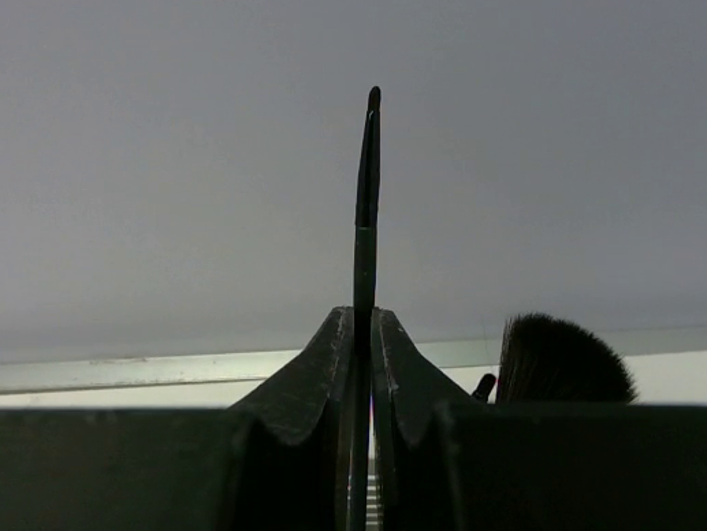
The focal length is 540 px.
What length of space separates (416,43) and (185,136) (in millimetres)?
114

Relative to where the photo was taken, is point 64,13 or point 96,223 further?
point 96,223

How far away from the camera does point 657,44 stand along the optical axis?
0.213 m

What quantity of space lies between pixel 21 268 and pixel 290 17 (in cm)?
23.1

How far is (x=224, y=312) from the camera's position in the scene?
0.355 m

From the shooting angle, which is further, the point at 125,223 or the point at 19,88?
the point at 125,223

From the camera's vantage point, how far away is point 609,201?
10.93 inches

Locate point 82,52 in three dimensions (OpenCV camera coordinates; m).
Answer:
(-0.113, -0.089, 0.221)

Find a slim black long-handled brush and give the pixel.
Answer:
(367, 205)

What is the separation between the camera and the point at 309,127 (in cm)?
24.7

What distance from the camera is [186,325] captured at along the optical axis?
14.40 inches

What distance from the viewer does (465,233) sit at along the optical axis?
297 mm

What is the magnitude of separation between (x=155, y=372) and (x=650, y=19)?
34.9 cm

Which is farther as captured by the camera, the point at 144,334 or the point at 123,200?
the point at 144,334

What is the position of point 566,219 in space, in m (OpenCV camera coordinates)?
(0.115, -0.025, 0.288)

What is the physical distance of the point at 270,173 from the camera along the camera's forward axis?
266 mm

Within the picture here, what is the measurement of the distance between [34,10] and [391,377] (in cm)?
21.1

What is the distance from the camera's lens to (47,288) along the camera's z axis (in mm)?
338
